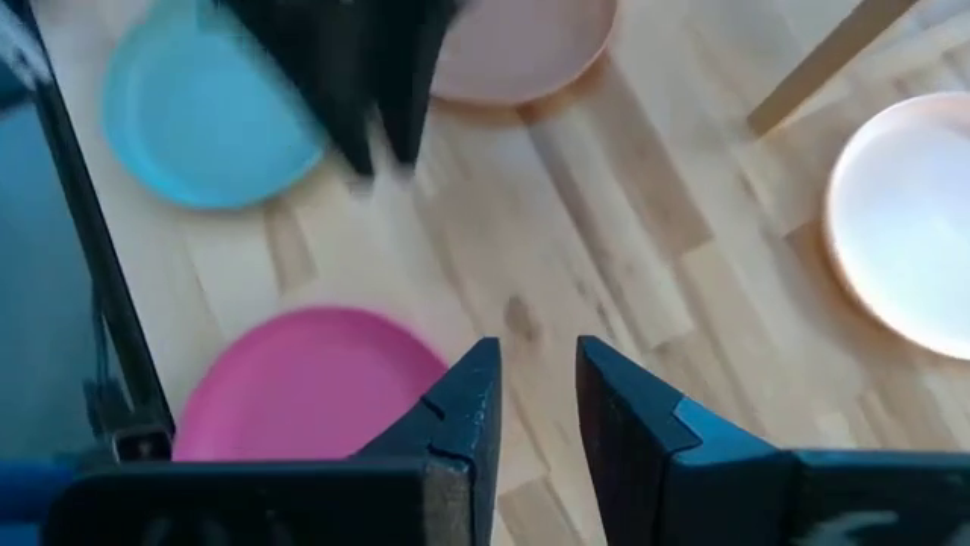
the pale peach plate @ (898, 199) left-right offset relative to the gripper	0.282 m to the right.
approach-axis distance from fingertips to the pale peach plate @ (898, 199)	0.254 m.
